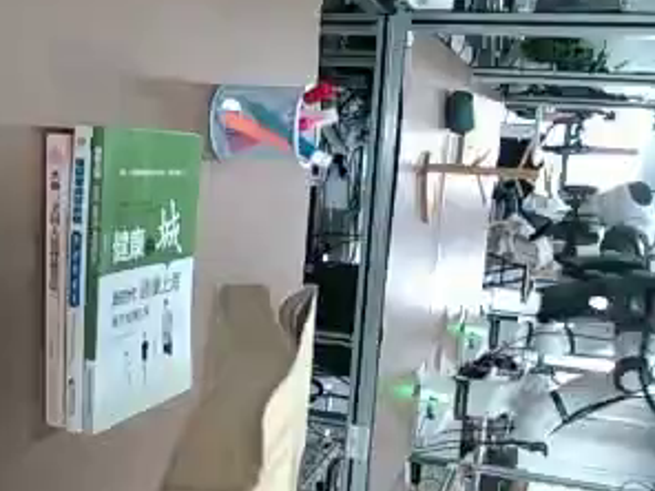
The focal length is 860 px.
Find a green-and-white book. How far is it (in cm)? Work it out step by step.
Location: (144, 189)
Endpoints: (135, 412), (146, 131)
Span in pixels = √((146 − 135)² + (412 − 131)²) = 281 px
Real span ≈ 23.3 cm
Distance = focal length × real span / span in pixels = 860 × 23.3 / 281 = 71.3 cm
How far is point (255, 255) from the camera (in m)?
1.093
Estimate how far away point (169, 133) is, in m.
0.720
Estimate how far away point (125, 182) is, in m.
0.665
